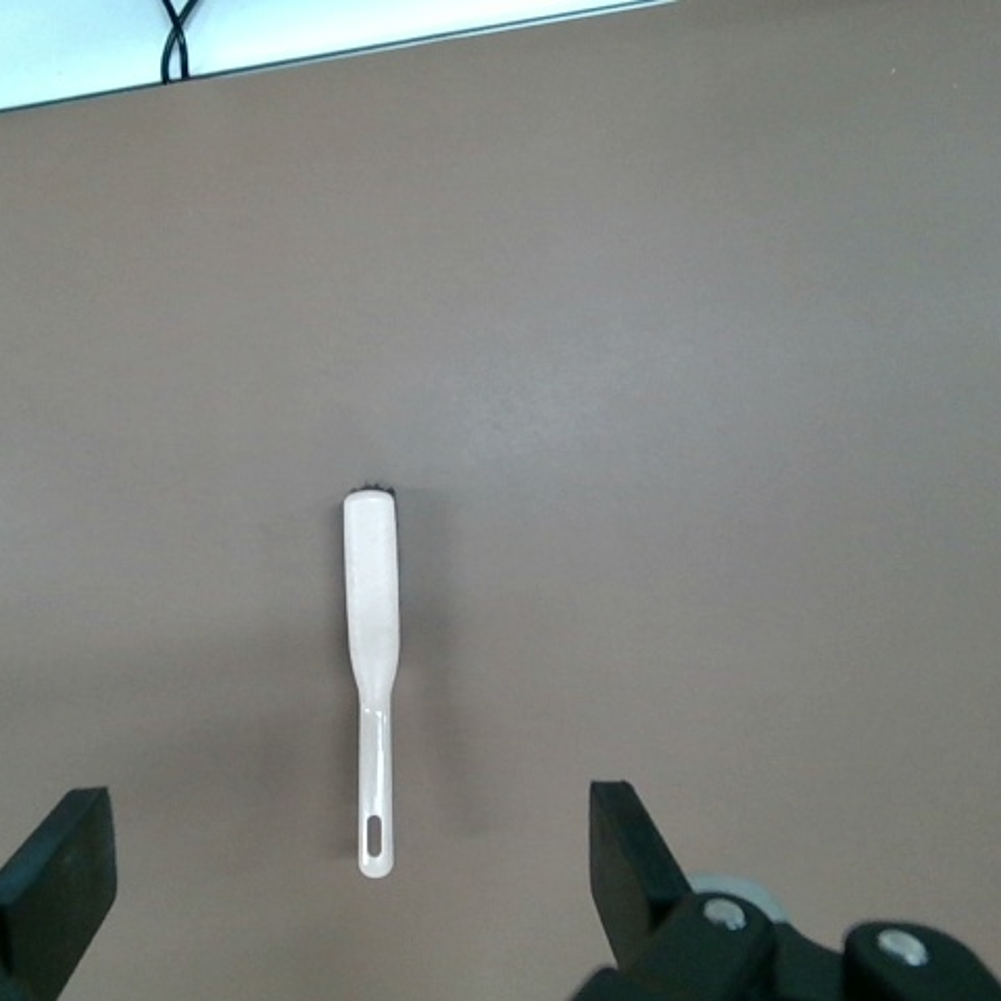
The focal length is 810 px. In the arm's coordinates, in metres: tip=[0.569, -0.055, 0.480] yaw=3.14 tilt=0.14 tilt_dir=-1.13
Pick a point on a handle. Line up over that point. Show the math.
Handle: pixel (374, 718)
Going straight down, the gripper lands at: (423, 584)
Offset right in the image ≈ -0.035 m
Offset up in the image ≈ -0.089 m
Image right, in the arm's axes = (cos(yaw), sin(yaw)) = (cos(3.14), sin(3.14)) = (-1.000, 0.002)
Image up, in the arm's axes = (-sin(yaw), cos(yaw)) = (-0.002, -1.000)
Move = offset right × image right + offset up × image up = -0.035 × (-1.000, 0.002) + (-0.089) × (-0.002, -1.000) = (0.035, 0.089) m
Goal = tip + move = (0.569, -0.055) + (0.035, 0.089) = (0.604, 0.034) m
Length of the move = √(0.035² + 0.089²) = 0.096 m
Lined up before the move (within 0.02 m)? 0.096 ≥ 0.02, so no
